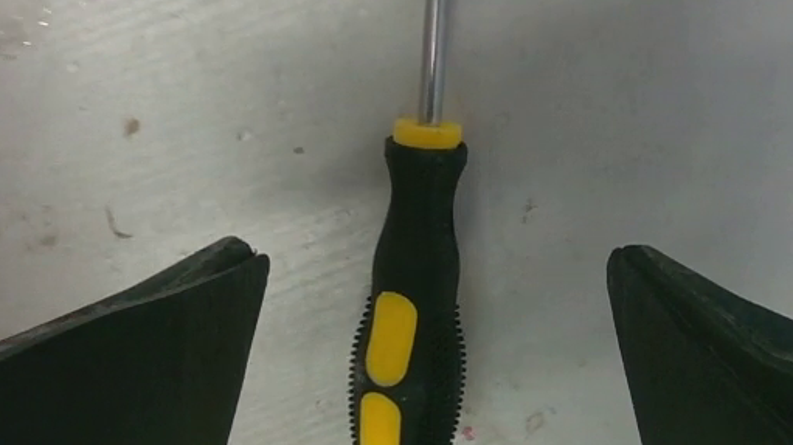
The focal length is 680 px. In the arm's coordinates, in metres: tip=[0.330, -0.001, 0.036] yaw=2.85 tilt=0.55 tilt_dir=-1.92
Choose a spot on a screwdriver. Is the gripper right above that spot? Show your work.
Screwdriver: at (415, 323)
Going straight down, the gripper lands at: (431, 224)
Offset right in the picture ≈ -0.004 m
Offset up in the picture ≈ -0.023 m
Picture right, in the arm's axes = (cos(yaw), sin(yaw)) = (cos(2.85), sin(2.85)) = (-0.958, 0.287)
Picture up, in the arm's axes = (-sin(yaw), cos(yaw)) = (-0.287, -0.958)
Move = offset right × picture right + offset up × picture up = -0.004 × (-0.958, 0.287) + (-0.023) × (-0.287, -0.958) = (0.010, 0.021) m
Target = tip + move = (0.330, -0.001) + (0.010, 0.021) = (0.340, 0.020) m
Distance to move = √(0.010² + 0.021²) = 0.023 m
Lined up (within 0.02 m)? 0.023 ≥ 0.02, so no
